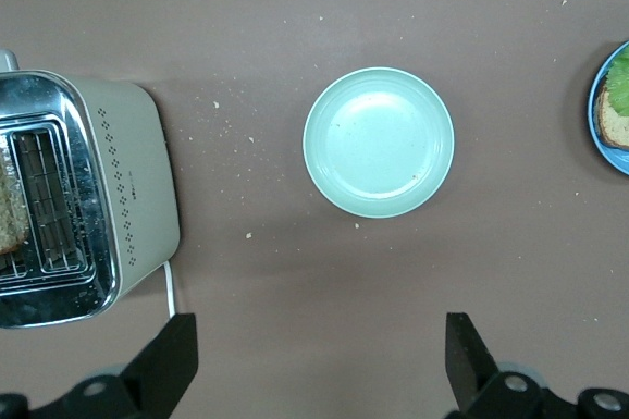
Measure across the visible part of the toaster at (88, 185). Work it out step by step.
Physical size ≈ 24.3 cm
Opposite edges: (88, 77), (88, 317)
Size in the image = 317 - 77 = 240 px
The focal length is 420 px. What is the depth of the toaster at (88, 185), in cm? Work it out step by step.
Distance from the camera = focal length * physical size / size in the image = 420 * 24.3 / 240 = 42.5 cm
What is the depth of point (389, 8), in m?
0.558
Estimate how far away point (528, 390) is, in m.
0.101
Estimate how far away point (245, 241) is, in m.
0.593
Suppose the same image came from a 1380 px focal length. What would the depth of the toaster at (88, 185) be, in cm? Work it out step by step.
Distance from the camera = focal length * physical size / size in the image = 1380 * 24.3 / 240 = 139.7 cm
